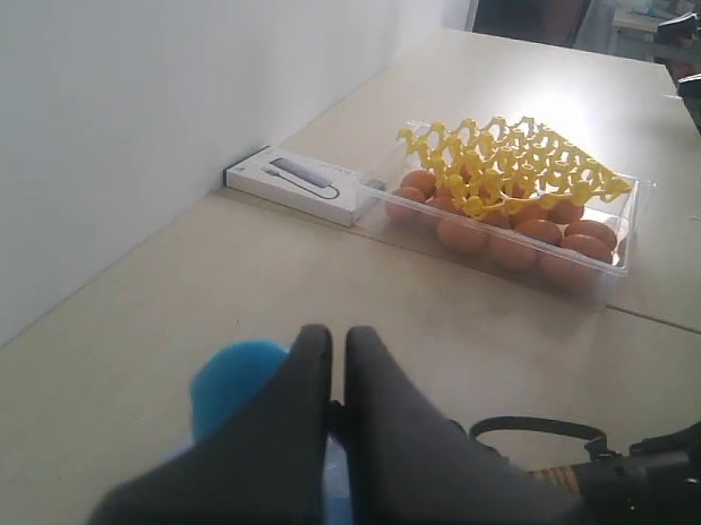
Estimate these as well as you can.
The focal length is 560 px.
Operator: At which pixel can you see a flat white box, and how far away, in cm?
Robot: (298, 182), 67 cm
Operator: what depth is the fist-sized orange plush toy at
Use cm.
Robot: not in view
